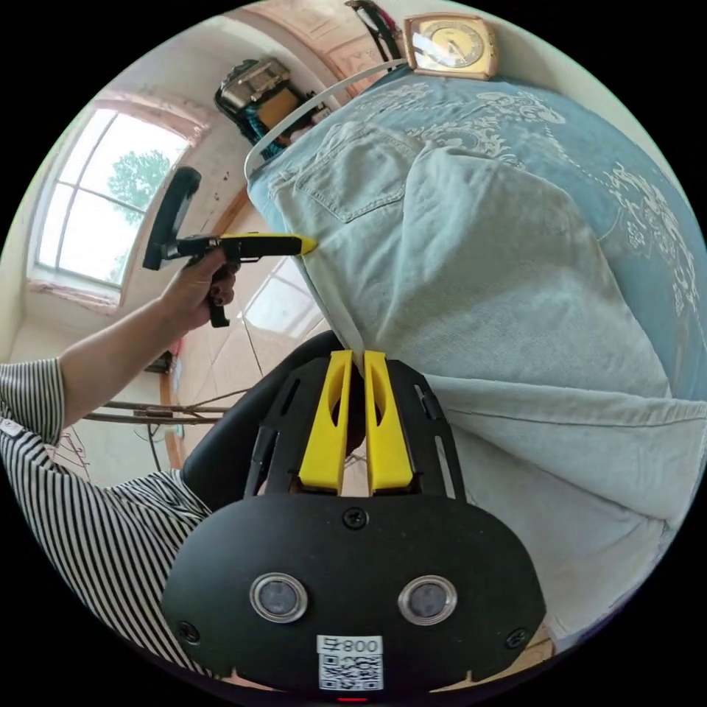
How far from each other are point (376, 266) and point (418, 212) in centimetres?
8.6

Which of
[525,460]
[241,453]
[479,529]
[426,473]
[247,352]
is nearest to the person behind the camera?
[479,529]

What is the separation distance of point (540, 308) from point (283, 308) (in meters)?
1.298

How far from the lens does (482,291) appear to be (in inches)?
6.88

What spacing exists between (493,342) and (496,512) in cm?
17.5

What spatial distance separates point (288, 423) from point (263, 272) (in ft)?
5.505

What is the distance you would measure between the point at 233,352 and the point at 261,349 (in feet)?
1.223

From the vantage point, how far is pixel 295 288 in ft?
3.984

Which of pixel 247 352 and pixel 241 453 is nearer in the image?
pixel 241 453

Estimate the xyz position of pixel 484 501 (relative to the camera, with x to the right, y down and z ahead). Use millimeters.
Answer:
(129, 144, 160)

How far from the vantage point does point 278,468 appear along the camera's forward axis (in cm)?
6.1

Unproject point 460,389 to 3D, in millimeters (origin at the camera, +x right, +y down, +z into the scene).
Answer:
(96, 27, 181)

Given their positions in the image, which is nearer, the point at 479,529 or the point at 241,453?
the point at 479,529

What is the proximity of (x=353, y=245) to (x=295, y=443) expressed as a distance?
0.908ft

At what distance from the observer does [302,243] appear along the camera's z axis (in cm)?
27.7

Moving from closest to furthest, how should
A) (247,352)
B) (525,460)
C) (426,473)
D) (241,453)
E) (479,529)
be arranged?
1. (479,529)
2. (426,473)
3. (525,460)
4. (241,453)
5. (247,352)

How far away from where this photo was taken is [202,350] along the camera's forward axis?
1796mm

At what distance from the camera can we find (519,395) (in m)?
0.155

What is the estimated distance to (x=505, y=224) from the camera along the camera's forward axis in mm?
143

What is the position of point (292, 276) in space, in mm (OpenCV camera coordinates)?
(-428, -547, 1250)

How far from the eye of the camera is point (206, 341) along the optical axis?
176.7 centimetres

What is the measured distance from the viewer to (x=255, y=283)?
144.4 cm

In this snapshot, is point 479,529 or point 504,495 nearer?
point 479,529
